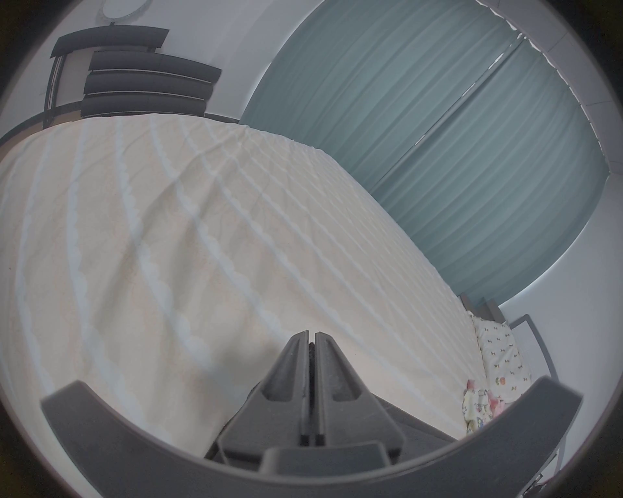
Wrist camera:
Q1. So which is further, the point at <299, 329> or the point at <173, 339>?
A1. point at <299, 329>

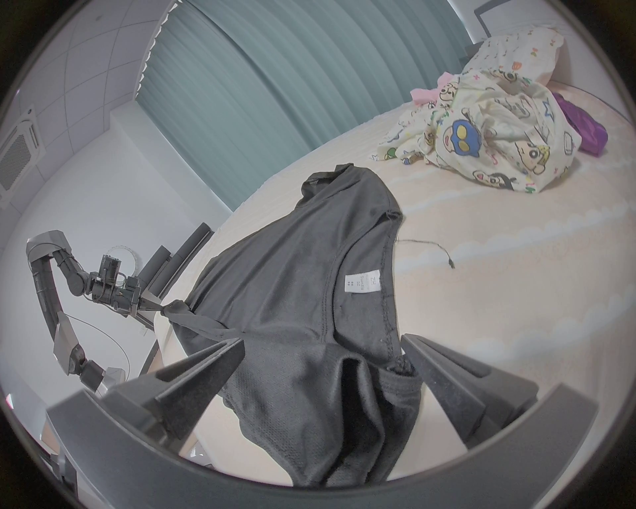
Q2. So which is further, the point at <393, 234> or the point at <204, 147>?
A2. point at <204, 147>

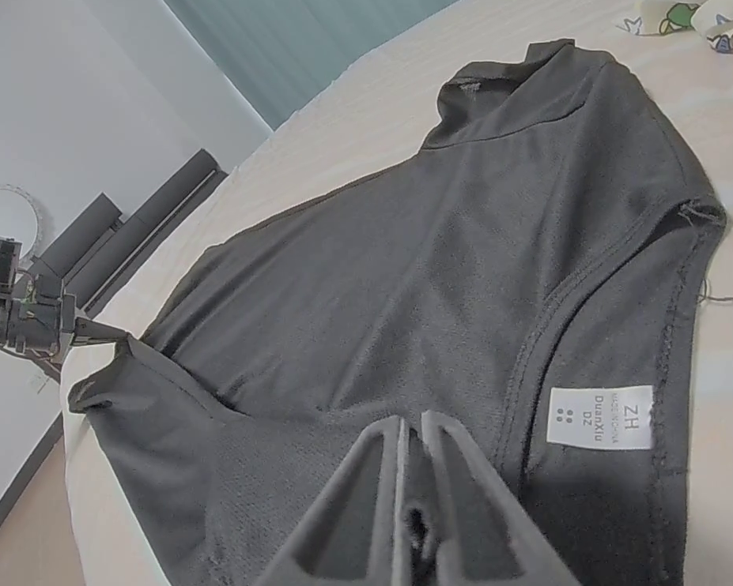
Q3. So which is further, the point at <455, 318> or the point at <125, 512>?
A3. point at <125, 512>

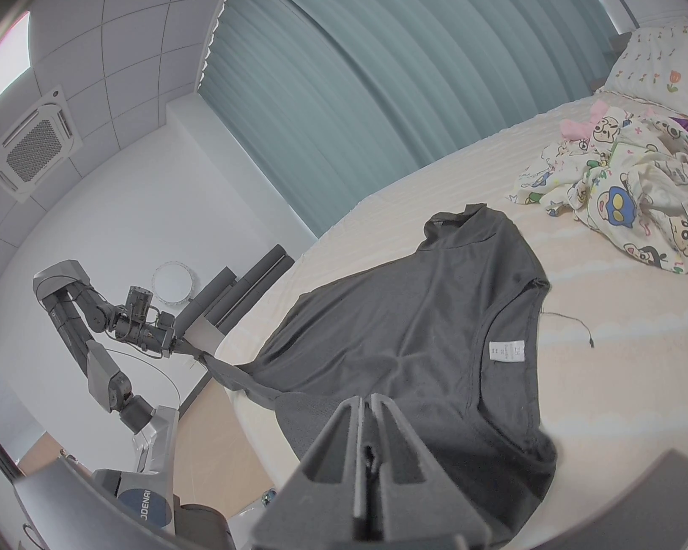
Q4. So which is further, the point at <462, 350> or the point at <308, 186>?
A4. point at <308, 186>

